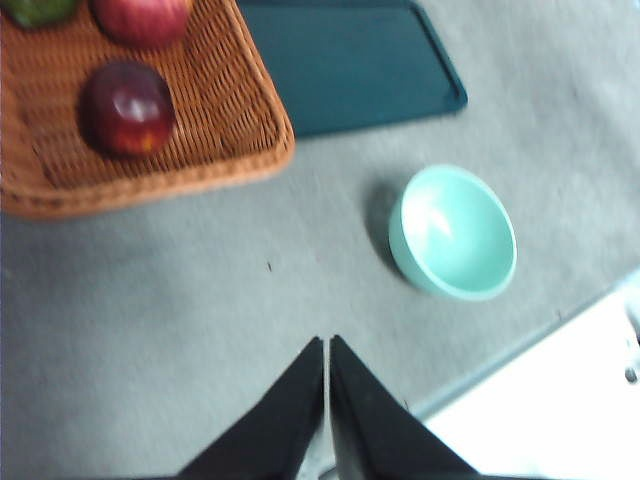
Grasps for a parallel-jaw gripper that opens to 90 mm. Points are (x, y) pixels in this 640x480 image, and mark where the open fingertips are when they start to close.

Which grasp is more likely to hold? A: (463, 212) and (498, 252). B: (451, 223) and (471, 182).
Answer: B

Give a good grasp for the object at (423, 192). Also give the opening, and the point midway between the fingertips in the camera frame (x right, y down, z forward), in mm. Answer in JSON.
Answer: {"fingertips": [[394, 174], [421, 207]], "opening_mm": 41, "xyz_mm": [76, -47, 430]}

